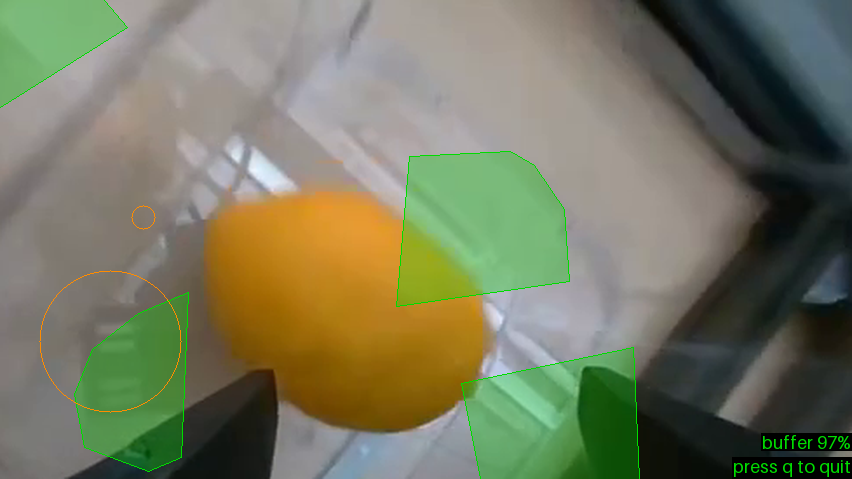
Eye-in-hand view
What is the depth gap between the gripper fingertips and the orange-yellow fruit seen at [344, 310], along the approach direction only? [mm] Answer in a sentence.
Looking down the gripper's axis, the fingertips are behind the orange-yellow fruit seen at [344, 310] by 20 millimeters.
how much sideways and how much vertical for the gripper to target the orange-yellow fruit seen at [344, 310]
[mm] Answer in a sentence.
In the plane perpendicular to the gripper's axis, the tool must move to align with the orange-yellow fruit seen at [344, 310] by 16 millimeters left and 12 millimeters up.
